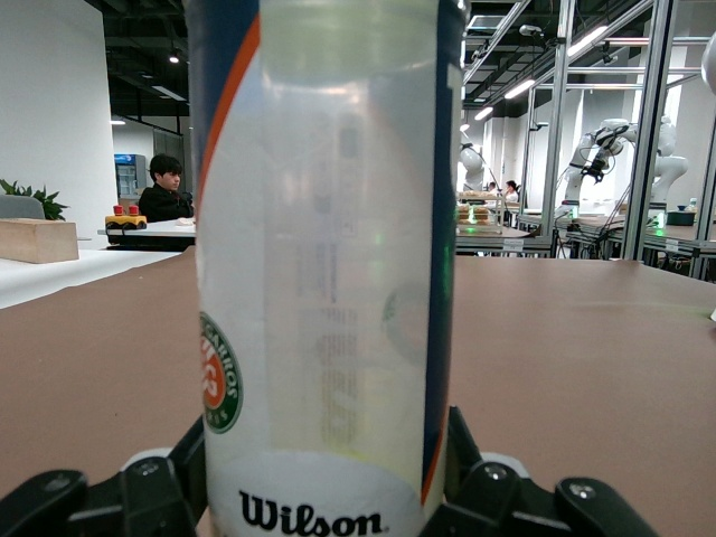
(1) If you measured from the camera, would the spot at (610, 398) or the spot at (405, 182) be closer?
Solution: The spot at (405, 182)
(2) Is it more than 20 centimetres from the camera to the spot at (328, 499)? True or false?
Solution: False
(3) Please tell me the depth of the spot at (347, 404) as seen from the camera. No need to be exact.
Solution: 10 centimetres
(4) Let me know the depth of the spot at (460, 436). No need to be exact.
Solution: 13 centimetres
